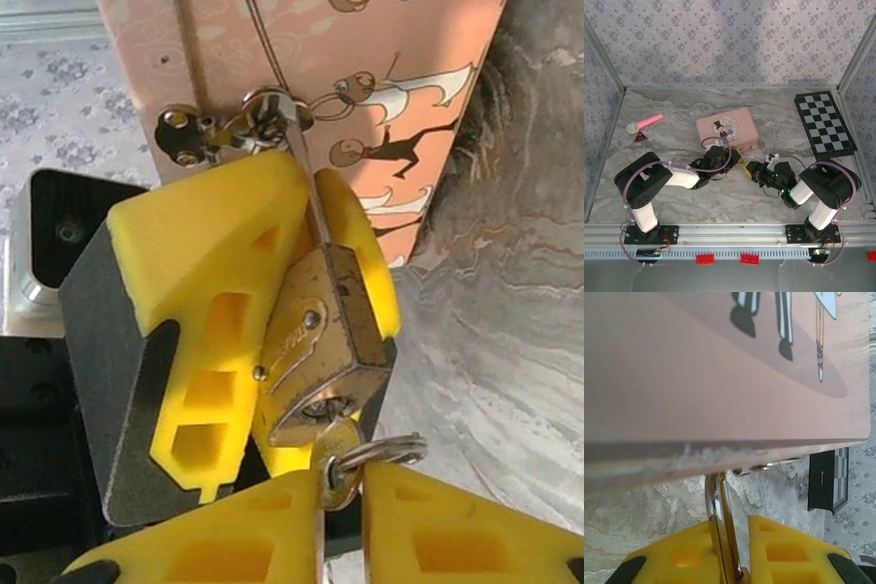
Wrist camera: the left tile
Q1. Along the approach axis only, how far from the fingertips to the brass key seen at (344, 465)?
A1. 0.6 centimeters

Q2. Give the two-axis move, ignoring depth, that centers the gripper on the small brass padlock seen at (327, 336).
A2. 0.3 centimeters left; 1.9 centimeters up

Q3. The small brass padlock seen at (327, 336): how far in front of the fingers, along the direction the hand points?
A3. 1.7 centimeters

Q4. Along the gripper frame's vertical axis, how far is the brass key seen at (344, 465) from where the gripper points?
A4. 0.1 centimeters up

